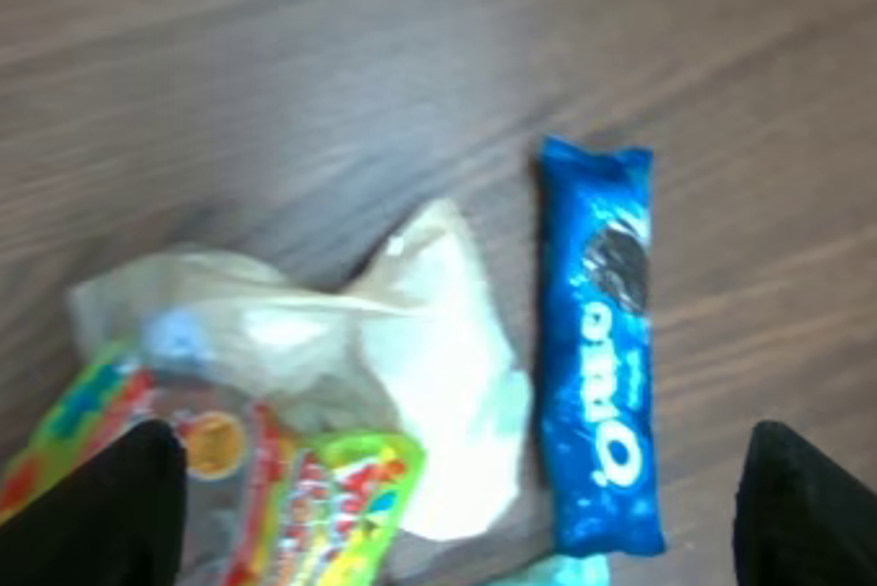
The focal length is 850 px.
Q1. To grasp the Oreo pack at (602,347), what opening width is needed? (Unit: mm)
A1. 53 mm

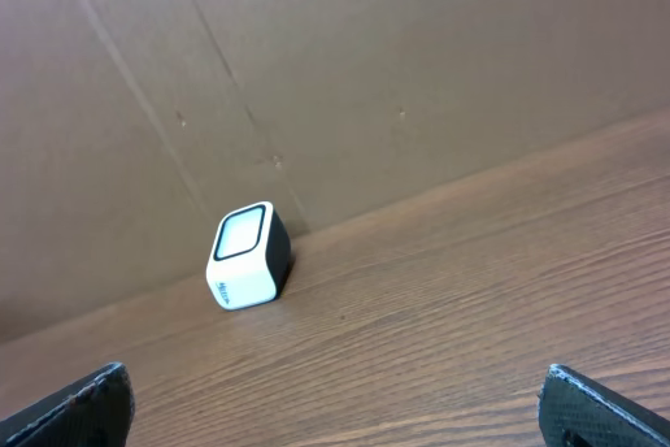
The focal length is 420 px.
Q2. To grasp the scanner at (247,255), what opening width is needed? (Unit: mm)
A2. 115 mm

